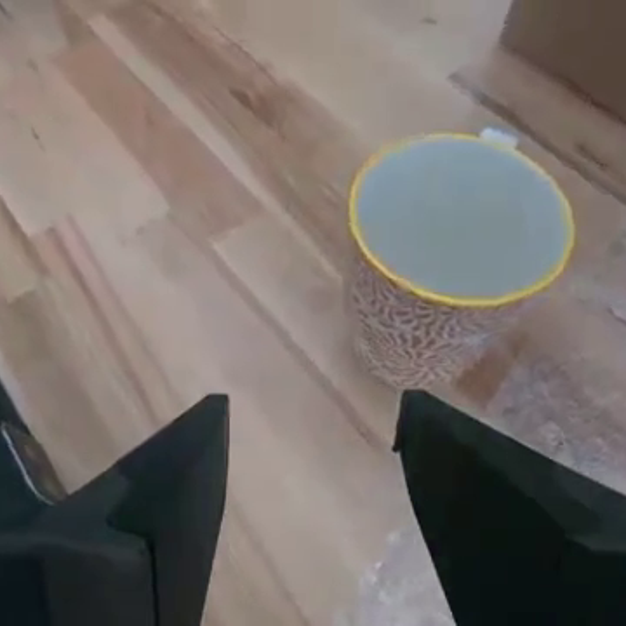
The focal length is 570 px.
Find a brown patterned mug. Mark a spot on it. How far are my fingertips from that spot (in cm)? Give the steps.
Where the fingertips would meet: at (317, 411), depth ≈ 10.9 cm
Brown patterned mug: at (459, 209), depth ≈ 22.6 cm
Forward = object depth - fingertip depth = 22.6 - 10.9 = 11.7 cm
Right of the fingertips ≈ 6.9 cm
Down from the fingertips ≈ -6.1 cm
Total distance = sqrt(forward^2 + right^2 + down^2) = sqrt(11.7^2 + 6.9^2 + (-6.1)^2) = 14.9 cm
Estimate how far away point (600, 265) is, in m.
0.327
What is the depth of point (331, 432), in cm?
28.5
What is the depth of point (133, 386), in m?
0.301
